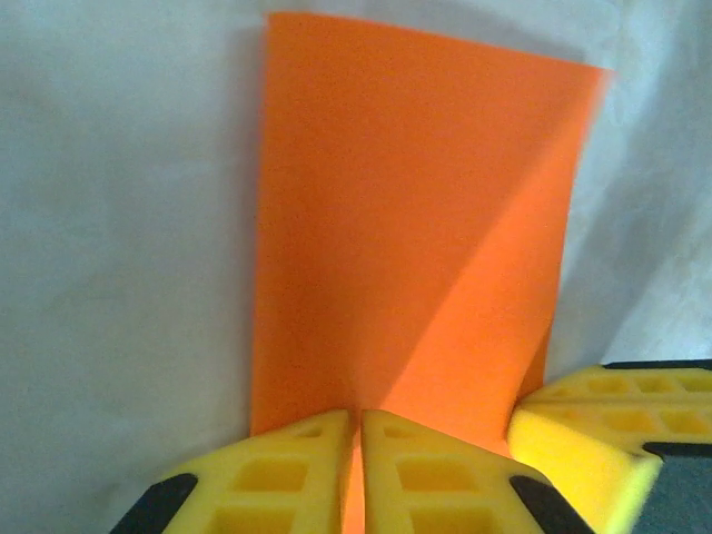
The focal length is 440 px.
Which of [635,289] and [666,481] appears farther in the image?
[635,289]

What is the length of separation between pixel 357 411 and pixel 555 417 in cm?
6.4

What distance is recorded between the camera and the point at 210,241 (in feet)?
0.22

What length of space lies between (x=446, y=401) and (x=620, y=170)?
0.299ft

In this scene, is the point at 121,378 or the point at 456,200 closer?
the point at 121,378

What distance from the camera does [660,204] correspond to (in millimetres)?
159

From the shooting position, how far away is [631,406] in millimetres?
119

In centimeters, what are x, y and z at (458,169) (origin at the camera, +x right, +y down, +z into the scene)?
(2.3, -2.2, 9.3)

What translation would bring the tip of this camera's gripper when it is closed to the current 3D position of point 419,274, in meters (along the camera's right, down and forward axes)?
(0.015, -0.034, 0.001)

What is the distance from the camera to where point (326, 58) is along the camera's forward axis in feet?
0.23

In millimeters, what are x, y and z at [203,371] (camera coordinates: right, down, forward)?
(-24, 16, 71)

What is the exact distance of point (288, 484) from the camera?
7.1cm

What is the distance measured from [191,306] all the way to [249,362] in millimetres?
15

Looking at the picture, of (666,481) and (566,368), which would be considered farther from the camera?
(566,368)

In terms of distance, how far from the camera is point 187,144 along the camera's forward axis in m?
0.06

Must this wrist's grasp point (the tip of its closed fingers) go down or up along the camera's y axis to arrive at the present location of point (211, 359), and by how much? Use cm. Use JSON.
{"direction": "up", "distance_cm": 2.0}

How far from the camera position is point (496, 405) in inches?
5.01

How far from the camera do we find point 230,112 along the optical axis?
6.4 centimetres

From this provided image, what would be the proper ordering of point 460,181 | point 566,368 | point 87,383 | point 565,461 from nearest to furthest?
point 87,383, point 460,181, point 565,461, point 566,368

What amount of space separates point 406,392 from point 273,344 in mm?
40

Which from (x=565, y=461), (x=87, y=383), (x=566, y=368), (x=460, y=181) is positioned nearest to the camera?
(x=87, y=383)

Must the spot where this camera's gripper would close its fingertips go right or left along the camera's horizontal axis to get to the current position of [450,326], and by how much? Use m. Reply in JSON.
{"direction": "right", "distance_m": 0.024}

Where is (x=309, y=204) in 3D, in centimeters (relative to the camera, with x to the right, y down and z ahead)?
(-0.7, -1.1, 7.4)

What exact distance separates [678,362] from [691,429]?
38 millimetres

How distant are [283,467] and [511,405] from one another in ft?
0.28

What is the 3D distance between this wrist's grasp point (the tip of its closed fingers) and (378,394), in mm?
9

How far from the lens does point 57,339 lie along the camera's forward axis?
5.8 cm
